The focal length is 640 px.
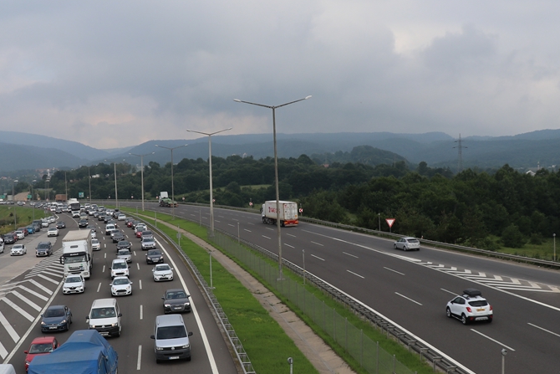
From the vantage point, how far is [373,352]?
28842mm

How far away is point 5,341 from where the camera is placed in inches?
1295

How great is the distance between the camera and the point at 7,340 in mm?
33091

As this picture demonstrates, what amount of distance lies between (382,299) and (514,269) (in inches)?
659

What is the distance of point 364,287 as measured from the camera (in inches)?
1812

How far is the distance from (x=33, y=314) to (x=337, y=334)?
20.6 meters

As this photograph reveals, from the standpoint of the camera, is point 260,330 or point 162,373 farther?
point 260,330

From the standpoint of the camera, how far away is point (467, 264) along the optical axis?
5594cm

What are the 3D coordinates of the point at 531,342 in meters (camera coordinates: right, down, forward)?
(11.93, 7.47, 30.99)

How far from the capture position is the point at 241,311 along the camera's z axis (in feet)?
130

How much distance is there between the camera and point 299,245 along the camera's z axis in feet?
228

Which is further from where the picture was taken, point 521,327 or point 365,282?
point 365,282

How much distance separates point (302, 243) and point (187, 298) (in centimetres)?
3241

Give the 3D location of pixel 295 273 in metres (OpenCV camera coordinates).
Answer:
(1.24, 7.10, 52.02)

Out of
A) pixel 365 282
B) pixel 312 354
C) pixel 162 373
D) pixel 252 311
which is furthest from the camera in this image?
pixel 365 282

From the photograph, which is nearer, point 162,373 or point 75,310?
point 162,373

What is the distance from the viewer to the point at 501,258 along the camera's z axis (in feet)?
195

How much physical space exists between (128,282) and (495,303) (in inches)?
997

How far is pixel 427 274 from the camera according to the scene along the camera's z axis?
50563mm

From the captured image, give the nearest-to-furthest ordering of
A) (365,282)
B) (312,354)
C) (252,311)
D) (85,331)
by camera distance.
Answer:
(85,331)
(312,354)
(252,311)
(365,282)

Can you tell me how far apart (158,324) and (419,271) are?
93.4 feet

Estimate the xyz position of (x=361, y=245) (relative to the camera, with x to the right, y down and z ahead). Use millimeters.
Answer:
(8725, 6424, 69517)

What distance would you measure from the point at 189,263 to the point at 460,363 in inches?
1378
